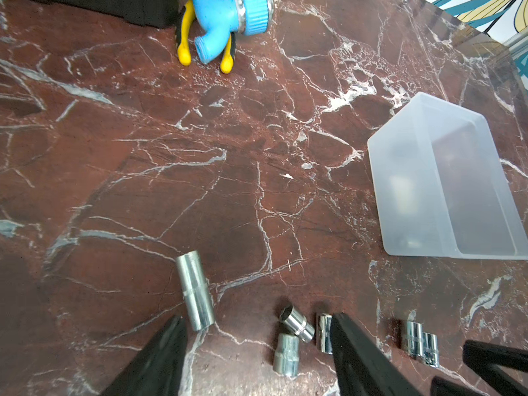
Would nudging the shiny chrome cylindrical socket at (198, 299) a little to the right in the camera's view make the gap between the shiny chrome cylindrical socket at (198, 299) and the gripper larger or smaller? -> smaller
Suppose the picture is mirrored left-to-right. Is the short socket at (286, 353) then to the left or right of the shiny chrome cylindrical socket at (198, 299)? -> left
